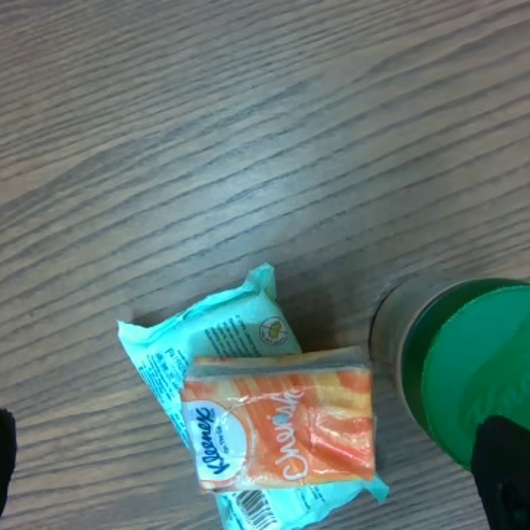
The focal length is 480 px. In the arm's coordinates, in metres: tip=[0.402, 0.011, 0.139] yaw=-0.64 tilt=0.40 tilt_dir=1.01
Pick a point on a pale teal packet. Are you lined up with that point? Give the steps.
Pale teal packet: at (233, 326)
Where the gripper would land: (257, 337)
Offset right in the picture ≈ -0.011 m
Offset up in the picture ≈ 0.004 m
Picture right, in the arm's axes = (cos(yaw), sin(yaw)) = (cos(-0.64), sin(-0.64)) = (0.802, -0.597)
Picture up, in the arm's axes = (-sin(yaw), cos(yaw)) = (0.597, 0.802)
Move = offset right × picture right + offset up × picture up = -0.011 × (0.802, -0.597) + 0.004 × (0.597, 0.802) = (-0.006, 0.010) m
Goal = tip + move = (0.402, 0.011) + (-0.006, 0.010) = (0.396, 0.021) m
Distance to move = √((-0.006)² + 0.010²) = 0.012 m
Lined up (within 0.02 m)? 0.012 < 0.02, so yes
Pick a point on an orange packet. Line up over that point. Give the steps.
Orange packet: at (276, 410)
Where the gripper would land: (257, 337)
Offset right in the picture ≈ 0.007 m
Offset up in the picture ≈ -0.021 m
Picture right, in the arm's axes = (cos(yaw), sin(yaw)) = (cos(-0.64), sin(-0.64)) = (0.802, -0.597)
Picture up, in the arm's axes = (-sin(yaw), cos(yaw)) = (0.597, 0.802)
Move = offset right × picture right + offset up × picture up = 0.007 × (0.802, -0.597) + (-0.021) × (0.597, 0.802) = (-0.007, -0.021) m
Goal = tip + move = (0.402, 0.011) + (-0.007, -0.021) = (0.395, -0.010) m
Distance to move = √((-0.007)² + (-0.021)²) = 0.022 m
Lined up to begin with (within 0.02 m)? 0.022 ≥ 0.02, so no
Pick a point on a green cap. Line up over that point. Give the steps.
Green cap: at (524, 358)
Where the gripper would land: (257, 337)
Offset right in the picture ≈ 0.085 m
Offset up in the picture ≈ 0.003 m
Picture right, in the arm's axes = (cos(yaw), sin(yaw)) = (cos(-0.64), sin(-0.64)) = (0.802, -0.597)
Picture up, in the arm's axes = (-sin(yaw), cos(yaw)) = (0.597, 0.802)
Move = offset right × picture right + offset up × picture up = 0.085 × (0.802, -0.597) + 0.003 × (0.597, 0.802) = (0.070, -0.048) m
Goal = tip + move = (0.402, 0.011) + (0.070, -0.048) = (0.472, -0.037) m
Distance to move = √(0.070² + (-0.048)²) = 0.085 m
Lined up to begin with (within 0.02 m)? 0.085 ≥ 0.02, so no
